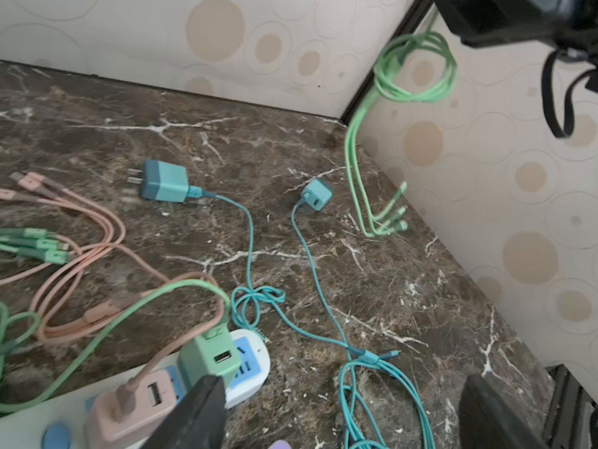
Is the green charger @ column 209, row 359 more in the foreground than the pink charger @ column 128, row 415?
No.
